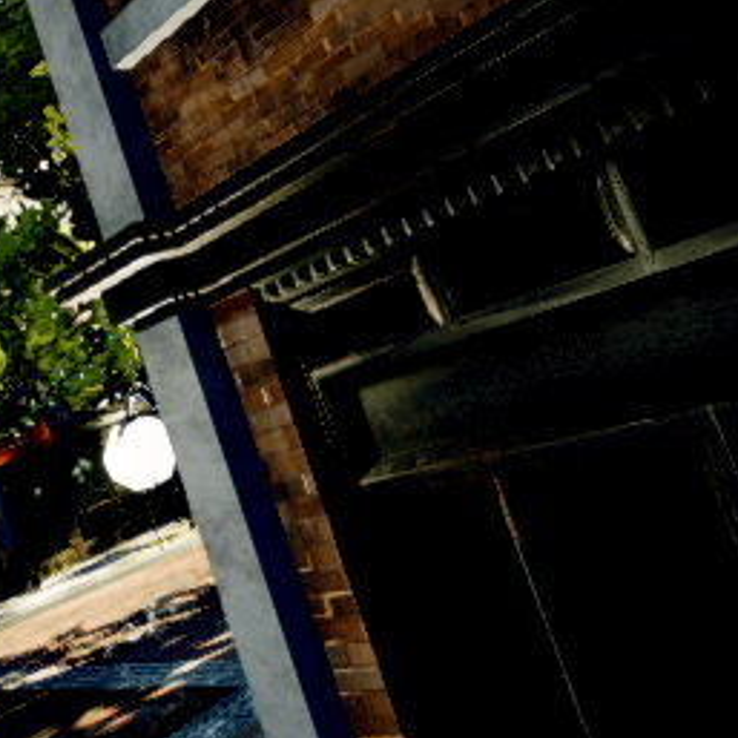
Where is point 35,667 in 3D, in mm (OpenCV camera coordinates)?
(-5061, 4333, 15065)

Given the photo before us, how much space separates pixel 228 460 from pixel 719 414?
5.85 feet

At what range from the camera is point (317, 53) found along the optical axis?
289 cm

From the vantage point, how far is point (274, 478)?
360cm

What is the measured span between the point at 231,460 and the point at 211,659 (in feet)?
29.1

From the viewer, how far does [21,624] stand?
19577mm

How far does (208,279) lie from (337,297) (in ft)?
1.67

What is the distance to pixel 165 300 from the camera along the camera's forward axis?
3.41 metres

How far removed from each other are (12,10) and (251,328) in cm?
353

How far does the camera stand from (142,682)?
11913 mm

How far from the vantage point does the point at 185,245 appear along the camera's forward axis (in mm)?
3311

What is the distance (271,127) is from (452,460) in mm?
1292

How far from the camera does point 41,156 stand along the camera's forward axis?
21.0m

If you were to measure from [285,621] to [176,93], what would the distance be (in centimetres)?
200

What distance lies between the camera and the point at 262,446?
3.60 m

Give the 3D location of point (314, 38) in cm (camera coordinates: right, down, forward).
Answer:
(-18, -110, 288)

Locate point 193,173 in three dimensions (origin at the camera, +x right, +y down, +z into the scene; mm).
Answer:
(-677, -766, 3459)

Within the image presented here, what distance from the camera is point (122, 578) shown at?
67.1 feet
